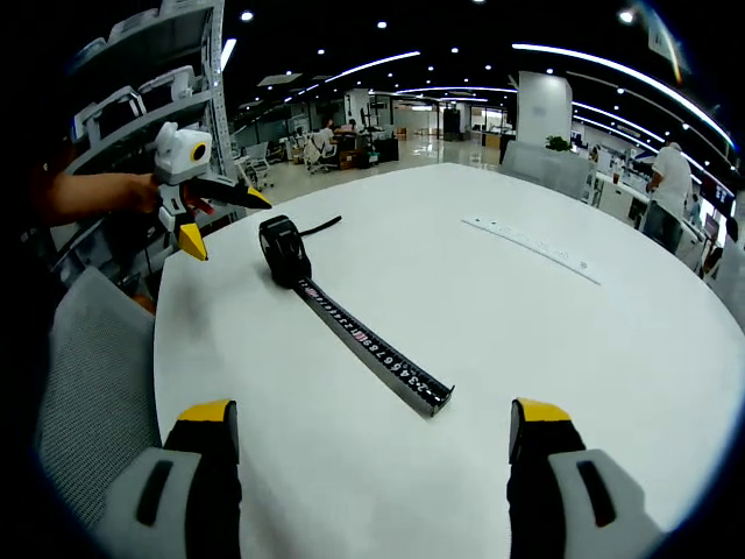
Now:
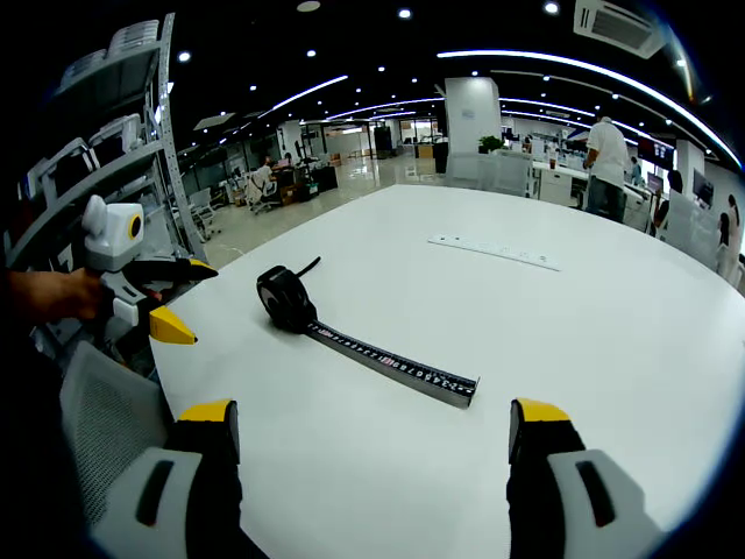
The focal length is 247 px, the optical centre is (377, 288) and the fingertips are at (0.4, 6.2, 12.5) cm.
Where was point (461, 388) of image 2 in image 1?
[429, 392]
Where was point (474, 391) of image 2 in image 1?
[443, 401]
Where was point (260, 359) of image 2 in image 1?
[243, 304]
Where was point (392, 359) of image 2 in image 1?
[366, 335]
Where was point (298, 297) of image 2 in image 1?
[290, 249]
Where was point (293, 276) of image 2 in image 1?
[292, 228]
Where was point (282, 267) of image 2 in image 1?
[284, 217]
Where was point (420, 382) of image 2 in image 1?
[385, 371]
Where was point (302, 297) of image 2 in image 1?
[295, 250]
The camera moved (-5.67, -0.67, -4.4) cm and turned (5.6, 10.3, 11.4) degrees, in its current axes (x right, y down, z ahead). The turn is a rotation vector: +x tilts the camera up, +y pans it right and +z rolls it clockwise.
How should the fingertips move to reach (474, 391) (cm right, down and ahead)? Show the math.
Same point in image 1: (443, 401)
Lens distortion: too large to triangulate
Depth ≈ 21.3 cm
Right of the camera ≈ 9.5 cm
Down from the camera ≈ 10.2 cm
Offset = (right, down, depth) - fingertips = (9.5, 10.2, 21.3) - (0.4, 6.2, 12.5) = (9.1, 4.0, 8.8) cm
Between the fingers? no
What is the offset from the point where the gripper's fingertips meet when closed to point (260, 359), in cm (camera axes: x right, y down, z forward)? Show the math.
Same point in image 1: (243, 304)
Lens distortion: significant, but it mostly cancels in the depth
Corrected for the turn = (243, 304) rotated by (-5.6, -10.3, -11.4) degrees = (185, 367)
Parallax in x = 185 - 260 = -75 px
Pixels from centre = 185 - 377 = -192 px
Depth = (focal length × move right - pixels from centre × move ahead) / parallax = (247 × (-5.67) - (-192) × (-4.4)) / (-75) = (-1400.49 - 844.8) / (-75) = -2245.29 / (-75) = 29.9 cm
Right of the camera ≈ -16.0 cm
Down from the camera ≈ 9.7 cm
Offset = (right, down, depth) - fingertips = (-16.0, 9.7, 29.9) - (0.4, 6.2, 12.5) = (-16.4, 3.5, 17.4) cm
Between the fingers? no
